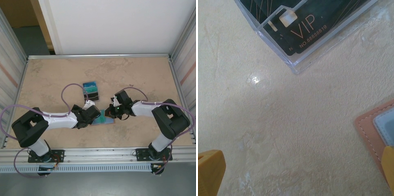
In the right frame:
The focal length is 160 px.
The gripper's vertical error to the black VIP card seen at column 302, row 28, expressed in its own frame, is 6.6 centimetres up.
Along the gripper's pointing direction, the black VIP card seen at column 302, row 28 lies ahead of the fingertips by 5.8 centimetres.
